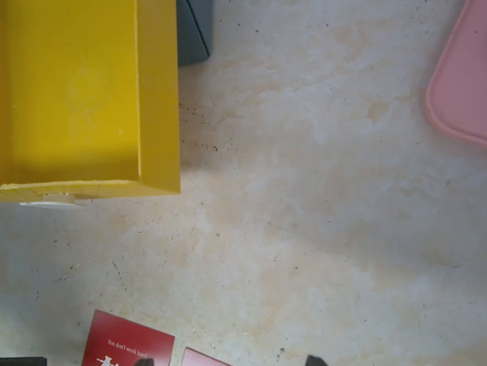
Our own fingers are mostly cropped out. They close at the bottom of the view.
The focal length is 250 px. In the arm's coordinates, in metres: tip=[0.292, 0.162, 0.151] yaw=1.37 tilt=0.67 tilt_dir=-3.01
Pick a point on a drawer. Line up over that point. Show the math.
Drawer: at (52, 91)
Where the gripper would land: (271, 306)
Error right in the image ≈ -0.186 m
Error up in the image ≈ 0.180 m
Image right, in the arm's axes = (cos(yaw), sin(yaw)) = (cos(1.37), sin(1.37)) = (0.199, 0.980)
Image up, in the arm's axes = (-sin(yaw), cos(yaw)) = (-0.980, 0.199)
Move = error right · image right + error up · image up = -0.186 · (0.199, 0.980) + 0.180 · (-0.980, 0.199) = (-0.213, -0.146) m
Target = tip + move = (0.292, 0.162) + (-0.213, -0.146) = (0.079, 0.016) m
Length of the move = √((-0.213)² + (-0.146)²) = 0.258 m
Already lined up (within 0.02 m)? 0.258 ≥ 0.02, so no
